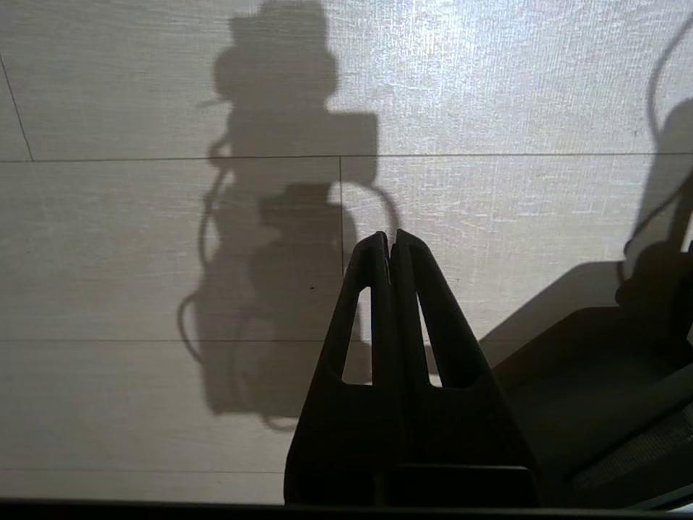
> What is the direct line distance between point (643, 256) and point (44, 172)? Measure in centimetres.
Roughly 56.3 centimetres.
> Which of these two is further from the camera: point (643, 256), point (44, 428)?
Point (44, 428).
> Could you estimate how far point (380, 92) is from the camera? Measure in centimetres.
Roughly 39.0 centimetres.
